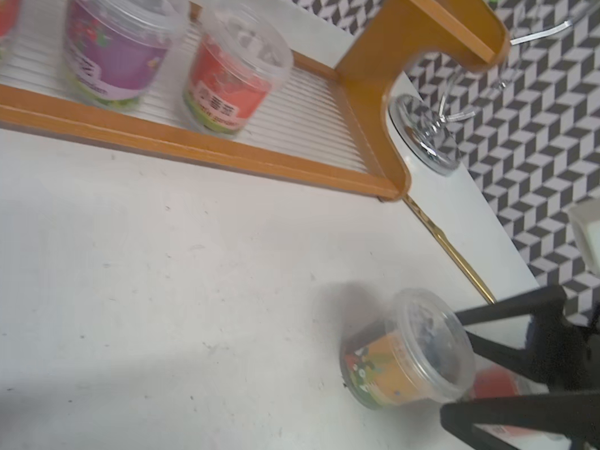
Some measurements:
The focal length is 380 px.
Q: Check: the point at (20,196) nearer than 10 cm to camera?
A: no
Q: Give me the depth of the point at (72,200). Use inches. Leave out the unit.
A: 8.2
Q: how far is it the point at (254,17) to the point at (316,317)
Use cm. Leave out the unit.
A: 21.7
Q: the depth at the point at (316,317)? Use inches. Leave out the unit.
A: 11.3
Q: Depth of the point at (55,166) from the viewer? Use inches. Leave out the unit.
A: 8.4
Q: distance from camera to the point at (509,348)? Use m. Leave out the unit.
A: 0.288
